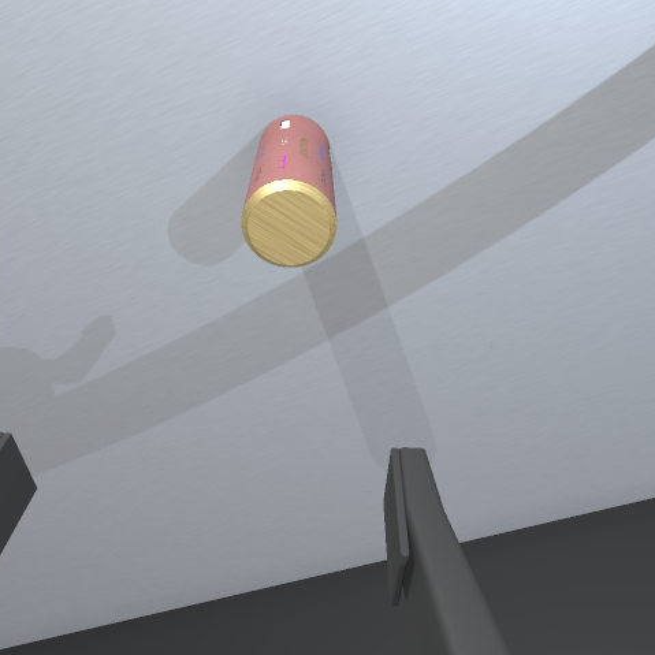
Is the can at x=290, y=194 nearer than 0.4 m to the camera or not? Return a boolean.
true
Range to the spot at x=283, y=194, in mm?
approximately 280 mm
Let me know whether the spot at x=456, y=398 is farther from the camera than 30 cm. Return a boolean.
true
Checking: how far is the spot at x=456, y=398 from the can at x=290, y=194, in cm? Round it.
approximately 35 cm
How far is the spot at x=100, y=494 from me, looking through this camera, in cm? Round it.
approximately 64 cm
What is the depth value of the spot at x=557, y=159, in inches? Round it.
approximately 16 in
